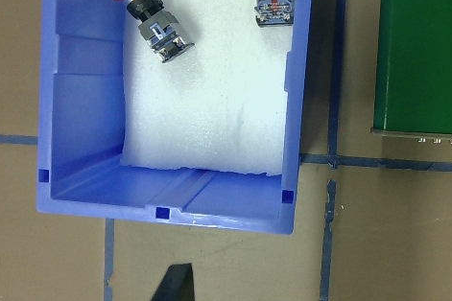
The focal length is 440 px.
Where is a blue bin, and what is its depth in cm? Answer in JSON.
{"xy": [83, 180], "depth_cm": 38.3}
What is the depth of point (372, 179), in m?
0.469
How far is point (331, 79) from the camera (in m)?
0.462
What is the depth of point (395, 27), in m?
0.387
